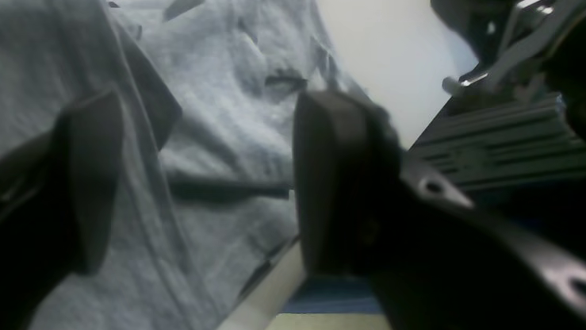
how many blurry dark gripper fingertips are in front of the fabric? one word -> Two
Of the T-shirt at pixel column 221, row 61 and point column 159, row 95, is the latter farther from the camera? -> no
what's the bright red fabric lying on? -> fabric is grey-blue, not red; it's on a white surface
how far apart point column 561, row 145 and the T-shirt at pixel column 221, row 61
Use millimeters. -> 569
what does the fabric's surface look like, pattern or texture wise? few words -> heathered, with wrinkles and folds
